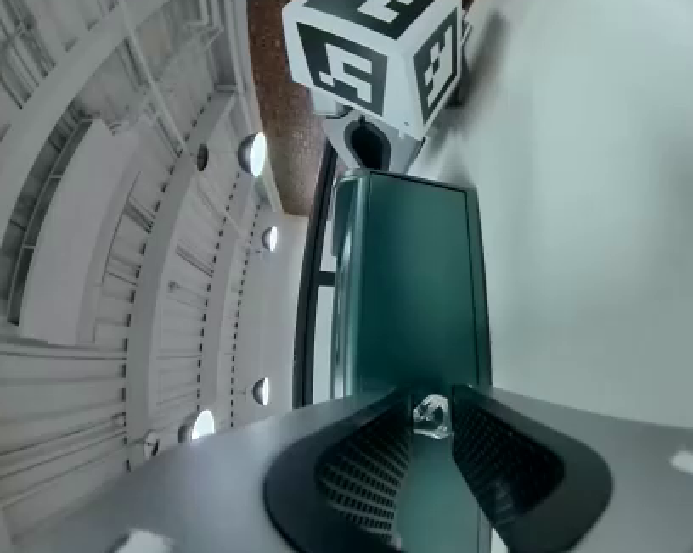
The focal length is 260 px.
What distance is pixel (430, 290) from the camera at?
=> 12.2 cm.
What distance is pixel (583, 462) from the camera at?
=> 3.6 cm.
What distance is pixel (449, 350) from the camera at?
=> 11.5 cm.
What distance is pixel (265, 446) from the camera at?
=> 6.5 cm.
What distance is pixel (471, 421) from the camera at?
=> 8.8 cm.
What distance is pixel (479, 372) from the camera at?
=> 11.2 cm.
